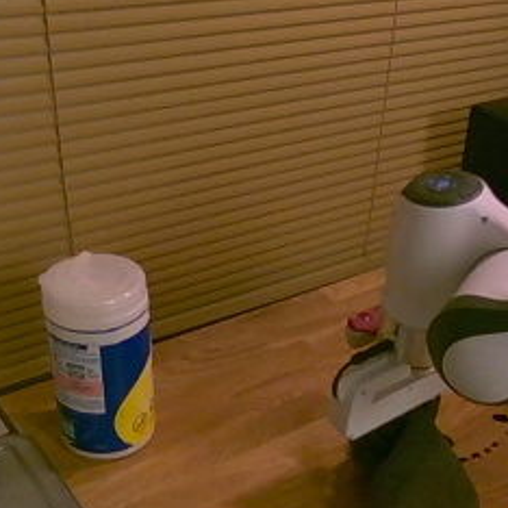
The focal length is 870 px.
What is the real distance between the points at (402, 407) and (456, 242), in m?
0.208
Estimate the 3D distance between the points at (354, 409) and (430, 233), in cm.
19.3
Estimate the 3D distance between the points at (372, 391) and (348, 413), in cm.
3.1
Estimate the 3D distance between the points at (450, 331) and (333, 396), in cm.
19.8
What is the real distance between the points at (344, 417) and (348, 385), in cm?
3.7
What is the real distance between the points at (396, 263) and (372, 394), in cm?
13.4
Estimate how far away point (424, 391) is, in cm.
87.4
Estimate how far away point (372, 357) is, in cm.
81.0
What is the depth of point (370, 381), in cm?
80.8
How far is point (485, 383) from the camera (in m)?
0.670
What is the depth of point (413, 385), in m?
0.855
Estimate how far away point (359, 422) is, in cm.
83.5
